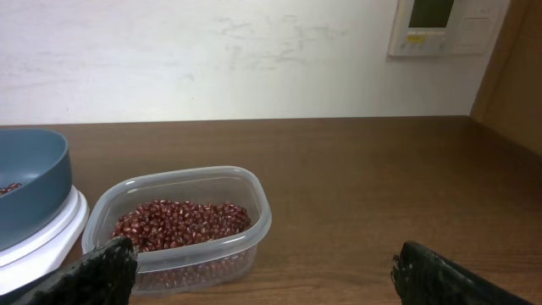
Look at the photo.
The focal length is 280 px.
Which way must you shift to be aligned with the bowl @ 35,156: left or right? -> Left.
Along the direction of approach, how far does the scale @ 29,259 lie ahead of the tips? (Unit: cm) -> ~12.1 centimeters.
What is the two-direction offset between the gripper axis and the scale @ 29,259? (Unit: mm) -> 230 millimeters left / 131 millimeters down.
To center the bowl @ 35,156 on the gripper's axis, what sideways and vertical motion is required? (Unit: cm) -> 28.9 centimeters left / 7.3 centimeters down.
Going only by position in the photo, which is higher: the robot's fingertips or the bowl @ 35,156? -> The bowl @ 35,156.
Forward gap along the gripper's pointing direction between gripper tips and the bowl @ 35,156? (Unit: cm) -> ~22.9 centimeters.
